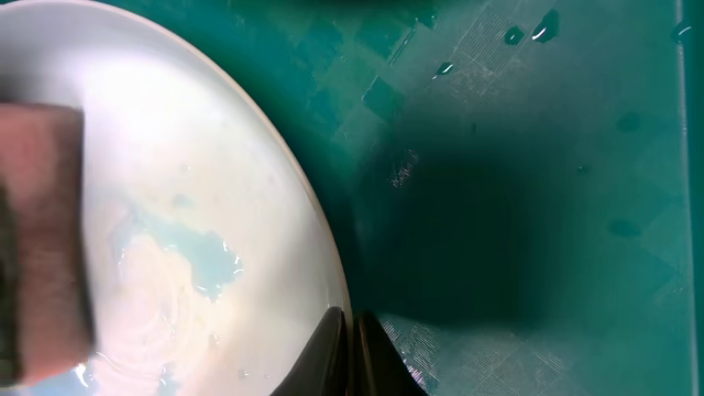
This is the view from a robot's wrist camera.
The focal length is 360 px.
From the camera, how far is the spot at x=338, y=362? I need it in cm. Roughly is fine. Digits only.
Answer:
7
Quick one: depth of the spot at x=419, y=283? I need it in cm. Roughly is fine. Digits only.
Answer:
10
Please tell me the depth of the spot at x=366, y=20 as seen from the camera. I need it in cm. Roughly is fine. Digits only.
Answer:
10
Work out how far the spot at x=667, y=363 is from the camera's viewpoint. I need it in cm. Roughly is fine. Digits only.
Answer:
9
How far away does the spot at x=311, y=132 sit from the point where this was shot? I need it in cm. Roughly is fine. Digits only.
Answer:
10
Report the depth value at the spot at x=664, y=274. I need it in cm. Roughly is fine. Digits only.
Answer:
8
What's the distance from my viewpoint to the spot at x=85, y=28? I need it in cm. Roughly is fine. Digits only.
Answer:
11
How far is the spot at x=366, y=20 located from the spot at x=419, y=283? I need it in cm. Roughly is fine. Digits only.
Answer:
7
